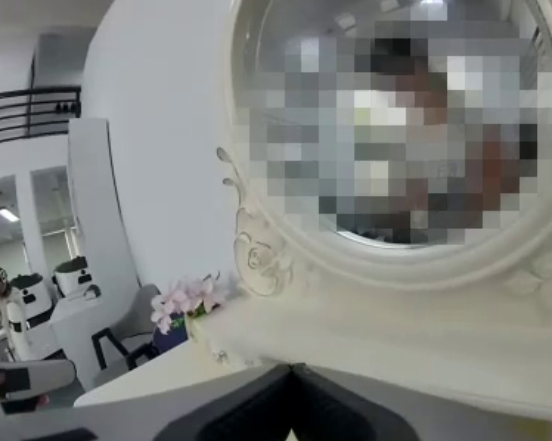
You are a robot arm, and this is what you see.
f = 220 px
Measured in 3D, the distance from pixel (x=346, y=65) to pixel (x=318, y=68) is 47 millimetres.
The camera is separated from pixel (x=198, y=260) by 661 millimetres.
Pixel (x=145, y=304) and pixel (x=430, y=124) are 1337 millimetres apart.
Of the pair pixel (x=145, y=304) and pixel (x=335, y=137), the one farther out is pixel (x=145, y=304).
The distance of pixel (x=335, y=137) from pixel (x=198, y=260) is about 527 millimetres.
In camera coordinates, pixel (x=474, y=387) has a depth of 113 millimetres.
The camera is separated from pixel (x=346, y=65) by 298 millimetres.
